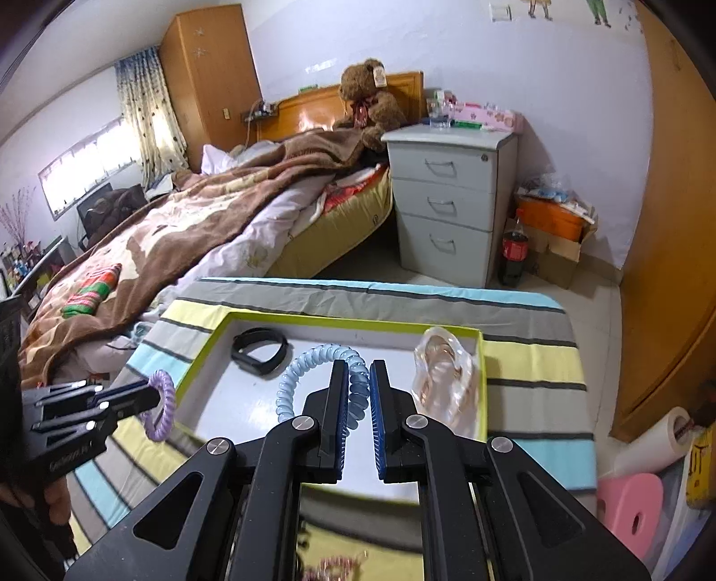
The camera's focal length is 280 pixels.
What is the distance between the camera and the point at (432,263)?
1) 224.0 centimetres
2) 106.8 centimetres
2

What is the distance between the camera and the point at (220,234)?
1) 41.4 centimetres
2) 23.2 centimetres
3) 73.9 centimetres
3

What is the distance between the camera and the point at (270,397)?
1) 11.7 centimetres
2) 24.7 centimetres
2

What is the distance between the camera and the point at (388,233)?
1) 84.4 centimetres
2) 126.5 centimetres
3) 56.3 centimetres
2

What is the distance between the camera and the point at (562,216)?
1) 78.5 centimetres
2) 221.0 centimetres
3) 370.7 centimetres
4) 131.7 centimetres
1

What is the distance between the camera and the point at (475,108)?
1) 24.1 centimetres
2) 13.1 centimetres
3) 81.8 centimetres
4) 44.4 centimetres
3

